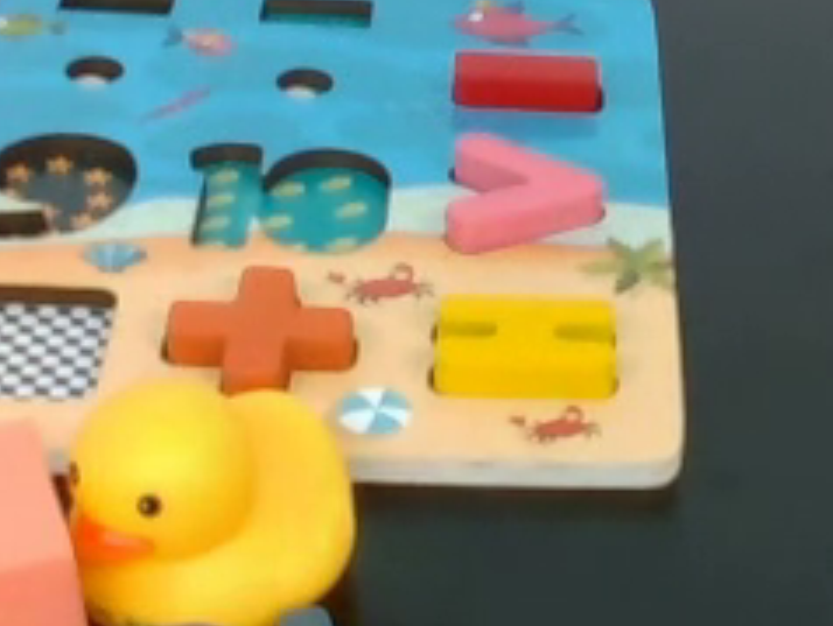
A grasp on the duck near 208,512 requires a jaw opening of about 41 mm.
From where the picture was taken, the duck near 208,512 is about 297 mm away.
